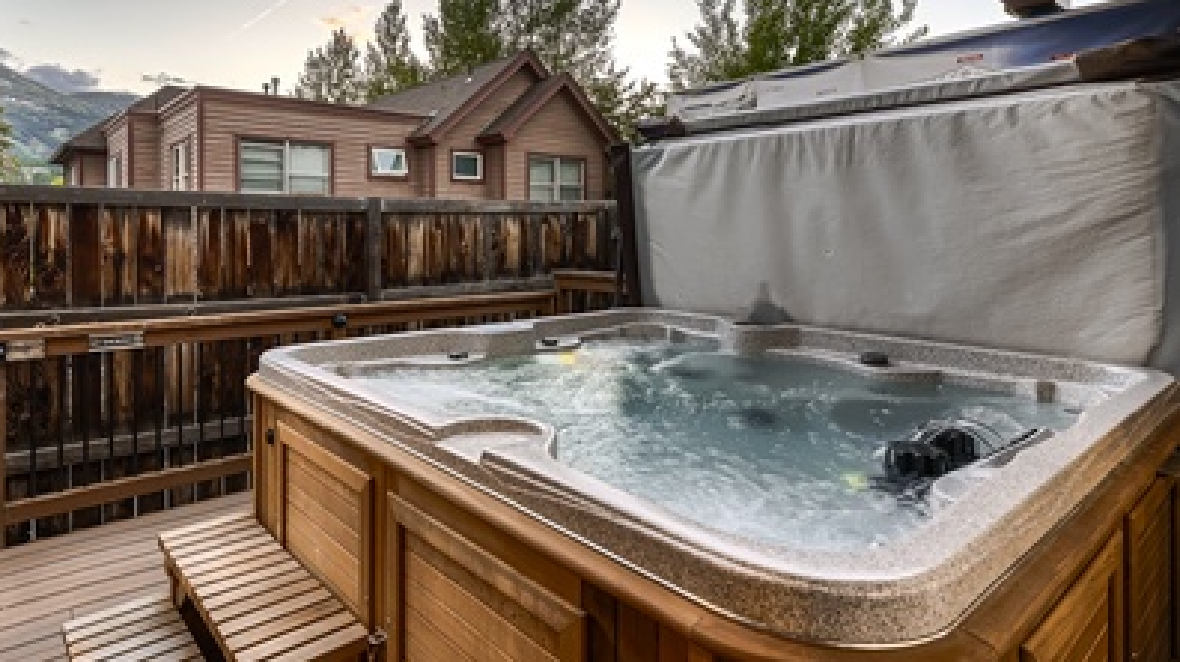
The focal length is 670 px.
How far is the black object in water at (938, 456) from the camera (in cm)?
189.0
